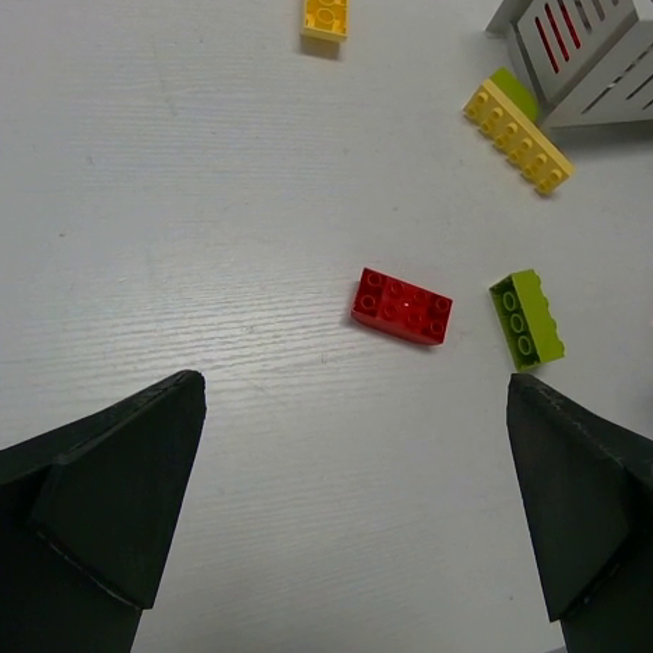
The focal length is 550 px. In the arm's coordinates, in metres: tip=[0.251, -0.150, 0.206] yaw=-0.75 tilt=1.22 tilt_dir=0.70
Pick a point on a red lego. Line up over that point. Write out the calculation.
Red lego: pixel (390, 306)
Going straight down, the gripper lands at: (262, 447)
Error right in the image ≈ 0.072 m
Error up in the image ≈ 0.087 m
Image right, in the arm's axes = (cos(yaw), sin(yaw)) = (cos(-0.75), sin(-0.75)) = (0.732, -0.682)
Image up, in the arm's axes = (-sin(yaw), cos(yaw)) = (0.682, 0.732)
Move = error right × image right + error up × image up = 0.072 × (0.732, -0.682) + 0.087 × (0.682, 0.732) = (0.112, 0.015) m
New position = tip + move = (0.251, -0.150) + (0.112, 0.015) = (0.363, -0.135) m
Distance to move = √(0.112² + 0.015²) = 0.113 m
Already lined up (within 0.02 m)? 0.113 ≥ 0.02, so no
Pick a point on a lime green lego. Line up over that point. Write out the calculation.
Lime green lego: pixel (520, 304)
Going straight down, the gripper lands at: (262, 447)
Error right in the image ≈ 0.163 m
Error up in the image ≈ 0.097 m
Image right, in the arm's axes = (cos(yaw), sin(yaw)) = (cos(-0.75), sin(-0.75)) = (0.732, -0.682)
Image up, in the arm's axes = (-sin(yaw), cos(yaw)) = (0.682, 0.732)
Move = error right × image right + error up × image up = 0.163 × (0.732, -0.682) + 0.097 × (0.682, 0.732) = (0.185, -0.040) m
New position = tip + move = (0.251, -0.150) + (0.185, -0.040) = (0.436, -0.190) m
Distance to move = √(0.185² + (-0.040)²) = 0.189 m
Already lined up (within 0.02 m)? 0.189 ≥ 0.02, so no
